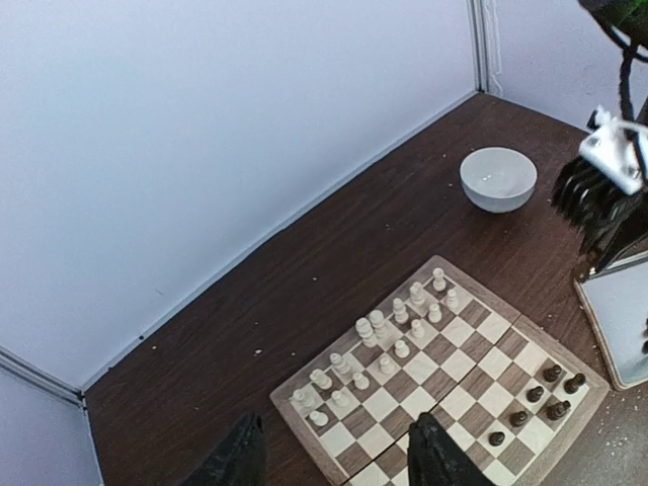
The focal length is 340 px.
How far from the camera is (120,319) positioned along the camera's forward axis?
531 millimetres

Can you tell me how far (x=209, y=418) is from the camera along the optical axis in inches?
16.43

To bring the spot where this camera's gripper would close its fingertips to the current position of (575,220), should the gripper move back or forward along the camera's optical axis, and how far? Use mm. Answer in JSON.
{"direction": "forward", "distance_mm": 39}

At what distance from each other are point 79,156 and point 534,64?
0.901m

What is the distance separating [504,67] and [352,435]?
848mm

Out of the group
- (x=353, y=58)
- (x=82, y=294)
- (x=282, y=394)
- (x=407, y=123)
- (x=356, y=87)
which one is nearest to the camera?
(x=282, y=394)

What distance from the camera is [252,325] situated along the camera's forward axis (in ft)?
1.635

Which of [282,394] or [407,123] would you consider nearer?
[282,394]

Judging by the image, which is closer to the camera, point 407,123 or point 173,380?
point 173,380

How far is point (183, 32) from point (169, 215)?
0.280 metres

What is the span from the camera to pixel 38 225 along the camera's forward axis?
371 mm

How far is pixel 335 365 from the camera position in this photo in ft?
1.184

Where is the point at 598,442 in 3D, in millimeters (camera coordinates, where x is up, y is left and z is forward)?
(-208, -291, 255)

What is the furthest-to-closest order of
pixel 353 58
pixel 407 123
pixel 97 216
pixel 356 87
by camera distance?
pixel 407 123
pixel 356 87
pixel 353 58
pixel 97 216

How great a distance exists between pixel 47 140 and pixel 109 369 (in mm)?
422

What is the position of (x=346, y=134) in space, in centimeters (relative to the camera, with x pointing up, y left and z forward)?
(22.5, -2.5, 62.0)

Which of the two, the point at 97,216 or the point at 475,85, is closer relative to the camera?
the point at 97,216

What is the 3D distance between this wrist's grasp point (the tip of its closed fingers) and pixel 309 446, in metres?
0.296

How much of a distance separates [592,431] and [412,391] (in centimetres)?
22.1

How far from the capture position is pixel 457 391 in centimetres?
33.1

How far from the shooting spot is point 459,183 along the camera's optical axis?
55.4 centimetres

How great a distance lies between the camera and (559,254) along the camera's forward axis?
0.413m

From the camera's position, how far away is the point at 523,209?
1.575 ft

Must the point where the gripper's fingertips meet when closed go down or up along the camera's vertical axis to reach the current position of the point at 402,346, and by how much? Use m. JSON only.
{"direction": "down", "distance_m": 0.051}

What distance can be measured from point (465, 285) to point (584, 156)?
0.294 m

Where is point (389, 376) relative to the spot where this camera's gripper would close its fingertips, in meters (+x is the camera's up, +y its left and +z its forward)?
(-0.087, -0.062, 0.273)

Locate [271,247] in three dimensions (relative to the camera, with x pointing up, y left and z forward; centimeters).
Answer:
(0.9, 10.8, 59.0)
